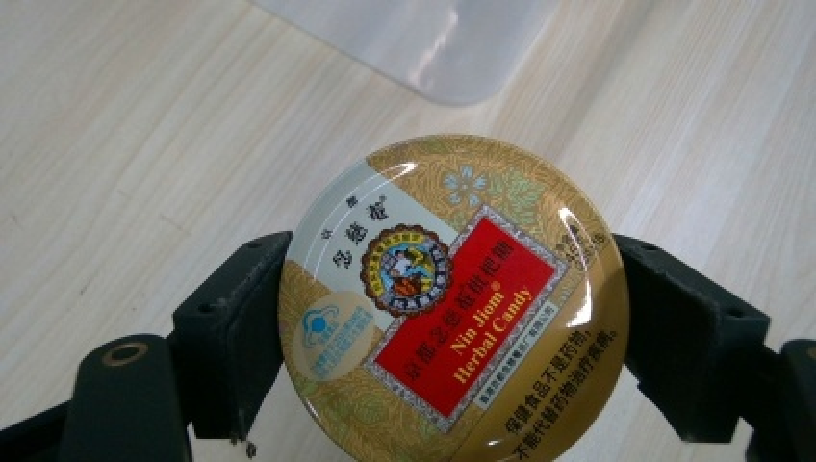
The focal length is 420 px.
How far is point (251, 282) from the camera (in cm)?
7.5
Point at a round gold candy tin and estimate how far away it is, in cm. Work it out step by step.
Position in the image: (455, 314)
Endpoints: (281, 300), (626, 295)
Span in the image = sqrt((626 - 281)^2 + (300 - 295)^2) = 345 px
True span: about 6.7 cm
Distance = focal length * true span / span in the image = 420 * 6.7 / 345 = 8.2 cm
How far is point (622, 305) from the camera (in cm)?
7.9
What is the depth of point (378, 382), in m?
0.079
